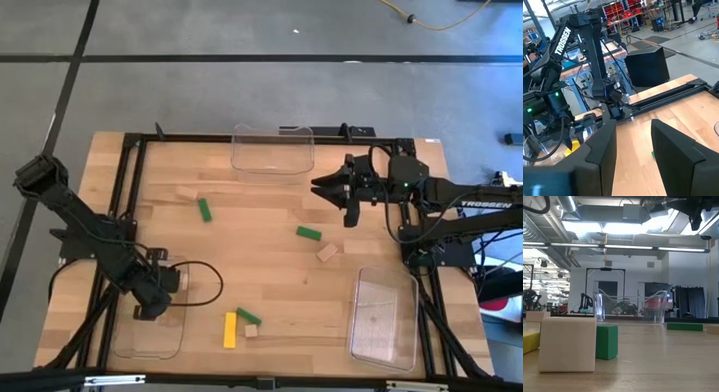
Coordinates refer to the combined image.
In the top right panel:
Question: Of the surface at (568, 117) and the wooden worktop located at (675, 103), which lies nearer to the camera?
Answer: the surface at (568, 117)

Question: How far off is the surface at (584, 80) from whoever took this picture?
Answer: ~261.9cm

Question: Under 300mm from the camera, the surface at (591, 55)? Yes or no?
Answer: no

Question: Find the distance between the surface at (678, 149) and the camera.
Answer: ~6.9cm

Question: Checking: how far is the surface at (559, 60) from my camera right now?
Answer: ~48.0cm

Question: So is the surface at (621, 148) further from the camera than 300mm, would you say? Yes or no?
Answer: yes

